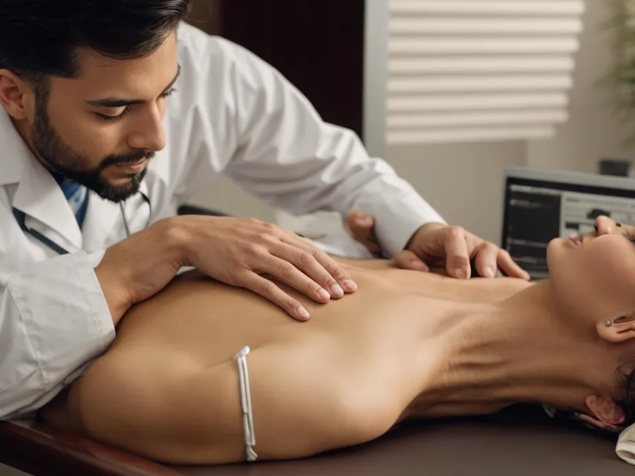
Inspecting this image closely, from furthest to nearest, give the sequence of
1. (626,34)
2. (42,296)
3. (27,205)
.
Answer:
(626,34) > (27,205) > (42,296)

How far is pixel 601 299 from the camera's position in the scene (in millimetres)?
1448

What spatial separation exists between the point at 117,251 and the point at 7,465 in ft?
0.95

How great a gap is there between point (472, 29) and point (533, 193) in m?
1.24

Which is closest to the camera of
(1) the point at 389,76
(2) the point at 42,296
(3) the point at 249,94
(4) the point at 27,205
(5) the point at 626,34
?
(2) the point at 42,296

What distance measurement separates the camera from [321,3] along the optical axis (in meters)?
3.08

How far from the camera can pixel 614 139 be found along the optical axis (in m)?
4.12

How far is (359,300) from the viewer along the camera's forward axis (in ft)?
4.91

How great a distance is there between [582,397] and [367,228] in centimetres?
57

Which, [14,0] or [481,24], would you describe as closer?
[14,0]

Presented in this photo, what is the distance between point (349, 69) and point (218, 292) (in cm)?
164

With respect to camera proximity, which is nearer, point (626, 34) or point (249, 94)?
point (249, 94)

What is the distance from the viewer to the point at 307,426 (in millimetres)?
1294

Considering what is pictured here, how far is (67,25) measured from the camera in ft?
5.07

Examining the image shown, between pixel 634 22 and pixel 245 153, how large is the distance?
214cm

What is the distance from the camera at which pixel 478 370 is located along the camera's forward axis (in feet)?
4.92

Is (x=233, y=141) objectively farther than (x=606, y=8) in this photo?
No

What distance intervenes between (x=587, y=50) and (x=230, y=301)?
9.17ft

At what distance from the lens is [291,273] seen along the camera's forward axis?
1.46 m

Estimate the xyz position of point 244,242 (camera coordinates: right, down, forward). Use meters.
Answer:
(-0.09, 0.01, 1.48)

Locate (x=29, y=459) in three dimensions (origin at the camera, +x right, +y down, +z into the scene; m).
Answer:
(-0.32, 0.25, 1.35)

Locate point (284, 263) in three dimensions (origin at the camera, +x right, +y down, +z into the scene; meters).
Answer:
(-0.04, 0.03, 1.47)

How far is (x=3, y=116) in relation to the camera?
5.54 ft
